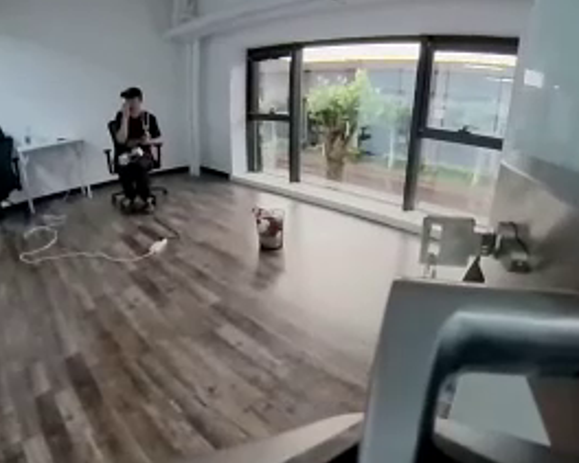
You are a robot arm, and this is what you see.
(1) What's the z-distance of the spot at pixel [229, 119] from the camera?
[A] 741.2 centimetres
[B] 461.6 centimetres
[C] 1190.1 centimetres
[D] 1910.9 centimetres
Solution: B
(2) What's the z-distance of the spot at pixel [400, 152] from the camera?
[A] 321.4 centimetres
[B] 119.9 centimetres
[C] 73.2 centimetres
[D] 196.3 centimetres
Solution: A
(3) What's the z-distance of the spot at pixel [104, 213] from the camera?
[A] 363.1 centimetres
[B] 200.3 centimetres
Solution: A
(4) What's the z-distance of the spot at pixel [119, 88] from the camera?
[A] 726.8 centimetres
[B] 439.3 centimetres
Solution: B
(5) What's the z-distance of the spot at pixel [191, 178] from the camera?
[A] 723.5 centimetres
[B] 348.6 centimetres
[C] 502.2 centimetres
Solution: C
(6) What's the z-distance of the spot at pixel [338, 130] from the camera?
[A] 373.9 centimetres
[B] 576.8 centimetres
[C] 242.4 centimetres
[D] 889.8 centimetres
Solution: A
